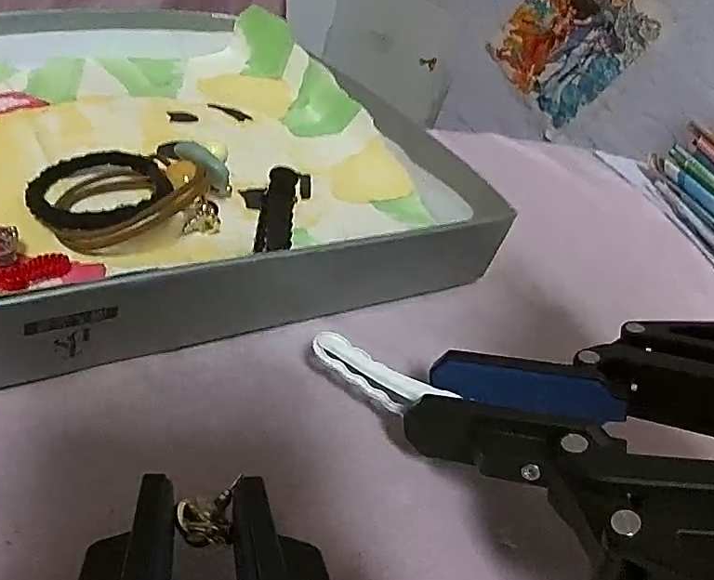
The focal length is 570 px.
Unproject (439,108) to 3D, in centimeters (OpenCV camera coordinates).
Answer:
(20.5, -41.4, 127.1)

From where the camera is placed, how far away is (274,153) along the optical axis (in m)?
0.268

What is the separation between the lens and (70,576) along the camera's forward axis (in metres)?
0.100

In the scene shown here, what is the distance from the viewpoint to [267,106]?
31.0 cm

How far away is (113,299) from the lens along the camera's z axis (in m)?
0.124

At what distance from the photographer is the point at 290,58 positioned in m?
0.326

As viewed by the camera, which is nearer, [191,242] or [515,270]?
[191,242]

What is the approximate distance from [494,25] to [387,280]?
3.620 ft

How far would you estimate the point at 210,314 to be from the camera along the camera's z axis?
0.152m

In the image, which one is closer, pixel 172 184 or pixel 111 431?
pixel 111 431

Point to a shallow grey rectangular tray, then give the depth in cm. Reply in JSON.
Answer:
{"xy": [44, 344], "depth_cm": 12.0}

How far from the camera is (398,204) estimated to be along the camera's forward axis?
0.262 m

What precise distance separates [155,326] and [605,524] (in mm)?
119

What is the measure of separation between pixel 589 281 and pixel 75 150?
10.72 inches

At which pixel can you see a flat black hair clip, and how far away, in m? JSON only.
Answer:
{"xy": [276, 214], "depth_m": 0.214}

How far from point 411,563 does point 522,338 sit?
12.3 cm

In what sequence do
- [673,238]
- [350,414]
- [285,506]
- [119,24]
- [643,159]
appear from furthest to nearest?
[643,159]
[673,238]
[119,24]
[350,414]
[285,506]

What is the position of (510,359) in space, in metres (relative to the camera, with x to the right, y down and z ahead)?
(0.045, 0.019, 0.162)

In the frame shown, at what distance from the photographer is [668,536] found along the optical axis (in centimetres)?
9.5

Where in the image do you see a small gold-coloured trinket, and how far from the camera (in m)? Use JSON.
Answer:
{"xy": [202, 525], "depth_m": 0.113}
